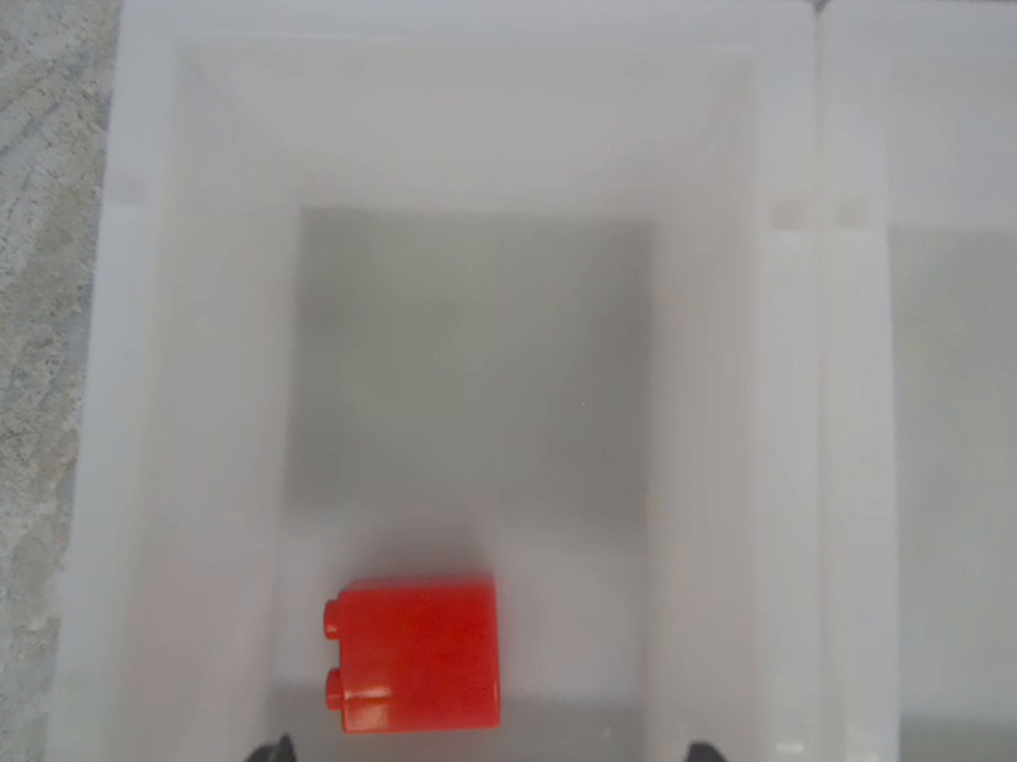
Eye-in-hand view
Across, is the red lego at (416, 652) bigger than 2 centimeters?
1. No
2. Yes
2.
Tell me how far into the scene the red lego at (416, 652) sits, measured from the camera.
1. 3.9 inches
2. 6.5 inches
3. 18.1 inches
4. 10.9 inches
2.
